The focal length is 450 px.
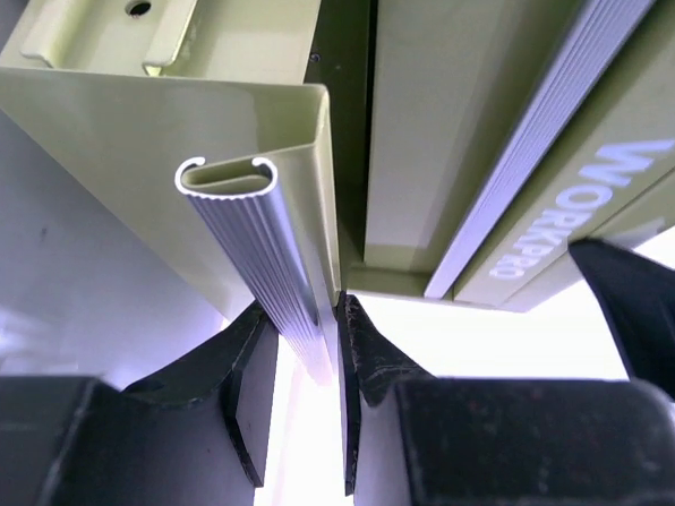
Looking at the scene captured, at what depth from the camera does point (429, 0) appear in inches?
4.22

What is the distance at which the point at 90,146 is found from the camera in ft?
0.280

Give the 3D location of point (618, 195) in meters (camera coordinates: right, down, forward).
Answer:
(0.094, -0.019, 0.150)

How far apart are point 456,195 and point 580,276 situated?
0.282ft

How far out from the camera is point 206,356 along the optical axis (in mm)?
87

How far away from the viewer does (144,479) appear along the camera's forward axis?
3.2cm

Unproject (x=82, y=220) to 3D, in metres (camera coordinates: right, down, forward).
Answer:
(-0.081, -0.010, 0.137)

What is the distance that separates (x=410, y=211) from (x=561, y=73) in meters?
0.110

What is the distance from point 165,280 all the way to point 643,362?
0.699 ft

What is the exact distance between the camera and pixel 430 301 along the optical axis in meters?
0.300

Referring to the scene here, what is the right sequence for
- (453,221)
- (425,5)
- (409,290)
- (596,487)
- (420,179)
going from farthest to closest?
(409,290) → (453,221) → (420,179) → (425,5) → (596,487)

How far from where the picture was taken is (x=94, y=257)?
14.6 centimetres

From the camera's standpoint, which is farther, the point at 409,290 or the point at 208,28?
the point at 409,290

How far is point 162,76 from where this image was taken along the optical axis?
0.237ft

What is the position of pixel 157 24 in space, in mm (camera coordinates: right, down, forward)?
(-30, -39, 73)

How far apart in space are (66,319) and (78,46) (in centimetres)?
9.1

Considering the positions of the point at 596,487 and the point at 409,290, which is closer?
the point at 596,487

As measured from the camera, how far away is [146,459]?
0.032 meters

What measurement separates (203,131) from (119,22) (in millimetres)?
25

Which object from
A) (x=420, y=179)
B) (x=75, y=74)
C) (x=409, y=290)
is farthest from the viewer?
(x=409, y=290)

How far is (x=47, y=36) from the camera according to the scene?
7.2 cm

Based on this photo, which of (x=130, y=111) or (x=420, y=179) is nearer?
(x=130, y=111)

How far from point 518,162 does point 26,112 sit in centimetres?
13.0
